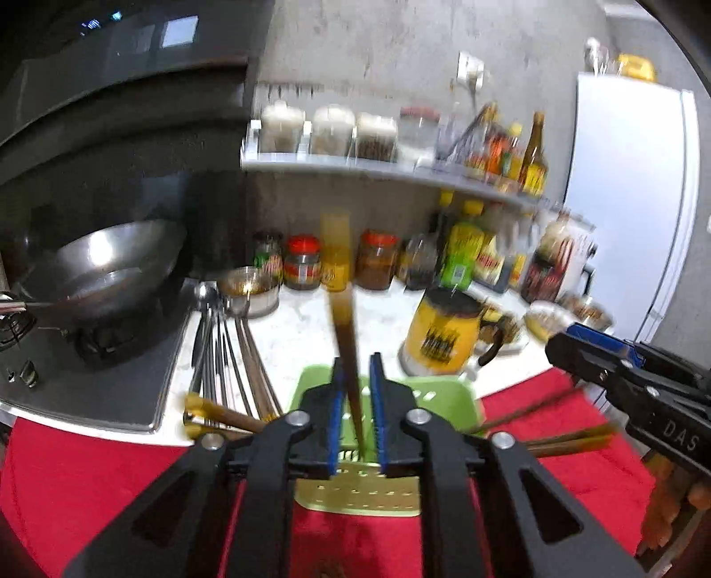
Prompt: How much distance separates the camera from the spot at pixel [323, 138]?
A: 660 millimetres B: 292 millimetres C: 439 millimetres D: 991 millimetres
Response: C

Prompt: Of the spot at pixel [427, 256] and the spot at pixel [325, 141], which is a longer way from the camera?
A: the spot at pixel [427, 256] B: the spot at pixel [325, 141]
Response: A

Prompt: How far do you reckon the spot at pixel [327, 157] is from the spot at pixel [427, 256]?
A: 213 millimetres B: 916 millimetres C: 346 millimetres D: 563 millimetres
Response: C

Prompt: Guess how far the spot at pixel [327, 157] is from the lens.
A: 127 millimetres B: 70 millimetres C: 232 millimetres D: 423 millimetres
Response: D

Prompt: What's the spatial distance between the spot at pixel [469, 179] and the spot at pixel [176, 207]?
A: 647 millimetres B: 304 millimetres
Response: A

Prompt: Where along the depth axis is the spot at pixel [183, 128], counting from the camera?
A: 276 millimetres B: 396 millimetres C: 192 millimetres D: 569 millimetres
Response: B

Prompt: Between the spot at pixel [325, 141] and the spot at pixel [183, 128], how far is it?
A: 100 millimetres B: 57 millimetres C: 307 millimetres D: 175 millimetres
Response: C

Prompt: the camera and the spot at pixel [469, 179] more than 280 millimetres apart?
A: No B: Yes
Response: B

